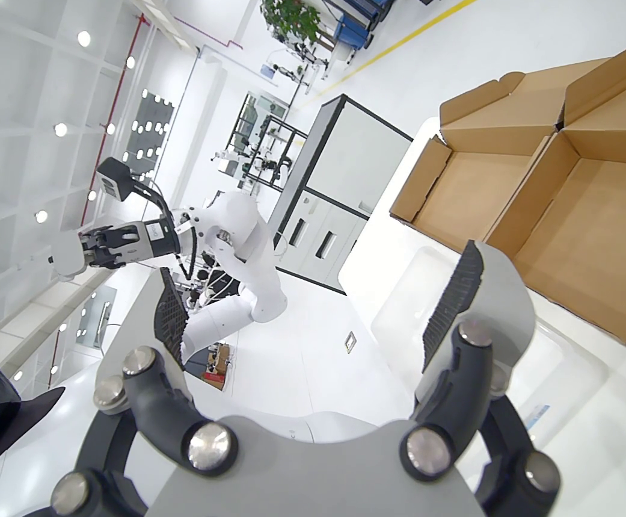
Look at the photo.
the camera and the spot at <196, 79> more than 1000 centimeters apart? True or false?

false

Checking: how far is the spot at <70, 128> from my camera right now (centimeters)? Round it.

404 centimeters

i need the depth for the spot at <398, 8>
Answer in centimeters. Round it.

425 centimeters

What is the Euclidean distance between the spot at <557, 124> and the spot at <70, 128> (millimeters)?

5572 millimeters

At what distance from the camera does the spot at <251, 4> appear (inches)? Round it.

195 inches

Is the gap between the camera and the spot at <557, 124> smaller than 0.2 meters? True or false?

false

